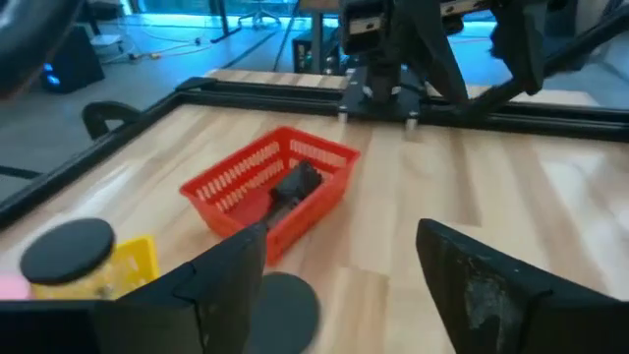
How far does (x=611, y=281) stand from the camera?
26.9cm

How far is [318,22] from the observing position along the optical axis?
1.679 metres

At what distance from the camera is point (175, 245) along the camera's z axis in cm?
31.5

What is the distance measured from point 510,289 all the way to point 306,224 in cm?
24.9

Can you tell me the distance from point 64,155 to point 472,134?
2512 mm

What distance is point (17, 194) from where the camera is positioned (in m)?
0.363

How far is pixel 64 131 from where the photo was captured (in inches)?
93.72

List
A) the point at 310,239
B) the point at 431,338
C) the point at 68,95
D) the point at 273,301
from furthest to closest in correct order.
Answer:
the point at 68,95, the point at 310,239, the point at 431,338, the point at 273,301

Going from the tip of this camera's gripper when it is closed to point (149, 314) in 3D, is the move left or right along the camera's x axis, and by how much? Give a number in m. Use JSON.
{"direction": "left", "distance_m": 0.033}

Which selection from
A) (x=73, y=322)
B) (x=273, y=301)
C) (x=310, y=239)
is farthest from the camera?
(x=310, y=239)

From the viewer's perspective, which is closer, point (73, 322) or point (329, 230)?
point (73, 322)

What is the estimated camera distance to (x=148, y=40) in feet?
13.715

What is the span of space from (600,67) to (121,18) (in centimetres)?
577.9

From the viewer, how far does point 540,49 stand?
0.692 feet

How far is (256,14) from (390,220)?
5.135 m

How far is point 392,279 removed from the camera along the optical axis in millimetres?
277

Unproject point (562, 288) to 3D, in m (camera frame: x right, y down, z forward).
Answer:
(0.048, 0.021, 0.061)

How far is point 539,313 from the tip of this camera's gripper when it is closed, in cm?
6.1

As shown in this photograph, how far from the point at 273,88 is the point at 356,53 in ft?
1.166

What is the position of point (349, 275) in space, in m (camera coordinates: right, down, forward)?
(0.029, 0.084, 0.281)

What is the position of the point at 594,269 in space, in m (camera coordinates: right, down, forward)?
(0.245, 0.079, 0.278)

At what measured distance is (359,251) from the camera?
30.4 cm

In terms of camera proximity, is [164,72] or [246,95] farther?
[164,72]

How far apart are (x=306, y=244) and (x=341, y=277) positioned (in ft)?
0.167

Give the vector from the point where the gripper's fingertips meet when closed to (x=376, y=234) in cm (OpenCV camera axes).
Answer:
(5.0, 3.5, 21.0)

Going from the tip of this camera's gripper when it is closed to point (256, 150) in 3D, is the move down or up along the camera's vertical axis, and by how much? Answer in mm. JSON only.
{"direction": "up", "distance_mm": 53}

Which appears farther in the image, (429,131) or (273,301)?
(429,131)
